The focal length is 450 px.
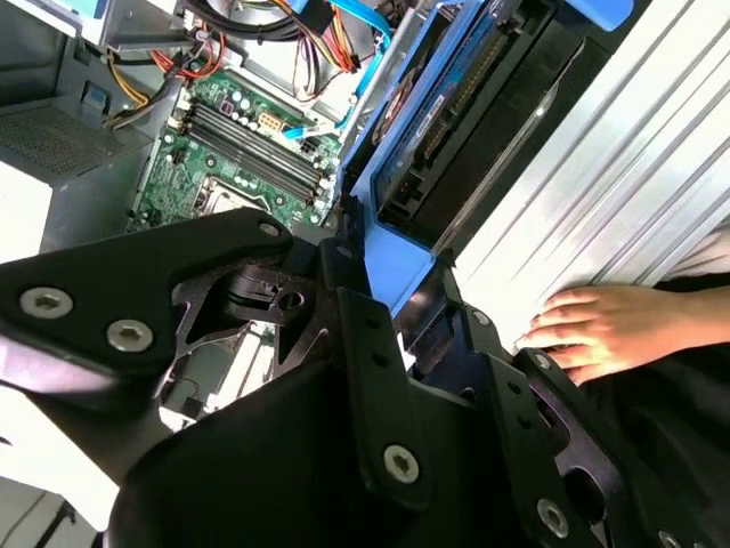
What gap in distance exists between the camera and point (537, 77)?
0.132 m

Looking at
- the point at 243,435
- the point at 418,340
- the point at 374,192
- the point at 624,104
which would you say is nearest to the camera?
the point at 243,435

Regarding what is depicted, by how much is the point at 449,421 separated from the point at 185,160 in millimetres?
423

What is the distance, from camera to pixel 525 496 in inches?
2.73

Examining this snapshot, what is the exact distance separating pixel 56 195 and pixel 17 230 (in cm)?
4.1

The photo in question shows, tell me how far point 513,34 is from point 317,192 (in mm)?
320

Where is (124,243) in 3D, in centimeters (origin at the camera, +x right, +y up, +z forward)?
(-4.3, 0.5, 8.1)

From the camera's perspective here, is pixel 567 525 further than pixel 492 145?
No

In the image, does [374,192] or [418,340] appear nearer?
[418,340]

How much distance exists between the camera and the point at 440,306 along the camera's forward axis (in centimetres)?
13.3

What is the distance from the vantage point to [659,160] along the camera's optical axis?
0.427 metres

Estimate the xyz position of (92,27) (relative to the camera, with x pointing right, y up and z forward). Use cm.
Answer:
(-15.4, 13.9, 25.5)

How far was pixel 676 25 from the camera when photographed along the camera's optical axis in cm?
37.7

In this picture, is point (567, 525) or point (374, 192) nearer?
point (567, 525)

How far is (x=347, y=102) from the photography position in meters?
0.413

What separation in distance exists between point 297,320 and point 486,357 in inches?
1.82

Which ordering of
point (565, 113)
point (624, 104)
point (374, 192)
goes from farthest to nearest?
point (624, 104)
point (565, 113)
point (374, 192)

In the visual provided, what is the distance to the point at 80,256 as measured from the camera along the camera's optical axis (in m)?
0.074

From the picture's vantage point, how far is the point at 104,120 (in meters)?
0.419

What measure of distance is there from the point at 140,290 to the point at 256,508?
0.129 feet

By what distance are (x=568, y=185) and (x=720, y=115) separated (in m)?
0.139

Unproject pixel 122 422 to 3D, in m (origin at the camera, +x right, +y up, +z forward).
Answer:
(-0.035, -0.022, 0.065)

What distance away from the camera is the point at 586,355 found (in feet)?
1.525
